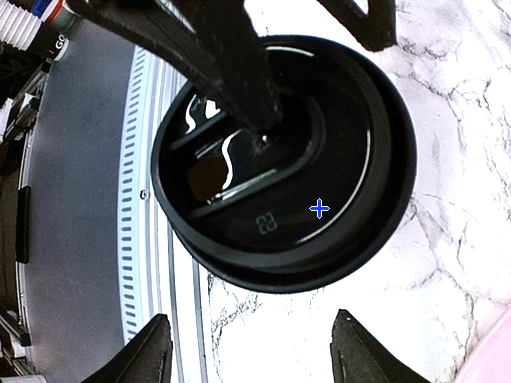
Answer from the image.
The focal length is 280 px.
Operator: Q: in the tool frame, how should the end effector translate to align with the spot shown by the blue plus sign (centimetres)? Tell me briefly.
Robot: Adjust 1.7 cm right and 5.2 cm up.
